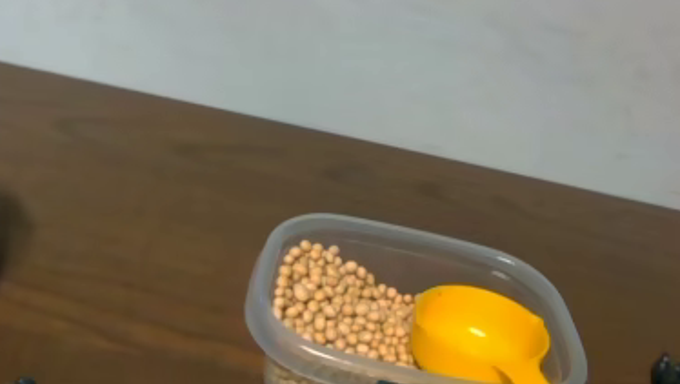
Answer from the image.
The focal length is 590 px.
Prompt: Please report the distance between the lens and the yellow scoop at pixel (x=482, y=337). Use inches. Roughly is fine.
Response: 11 in.

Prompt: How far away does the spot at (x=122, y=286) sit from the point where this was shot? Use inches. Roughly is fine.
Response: 14 in.

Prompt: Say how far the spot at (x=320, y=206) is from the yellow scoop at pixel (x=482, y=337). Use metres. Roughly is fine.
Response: 0.23 m.

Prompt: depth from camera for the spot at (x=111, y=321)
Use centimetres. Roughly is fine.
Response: 32 cm.

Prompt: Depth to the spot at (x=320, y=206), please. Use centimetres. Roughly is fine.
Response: 49 cm.

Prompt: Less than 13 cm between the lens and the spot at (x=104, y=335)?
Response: No.

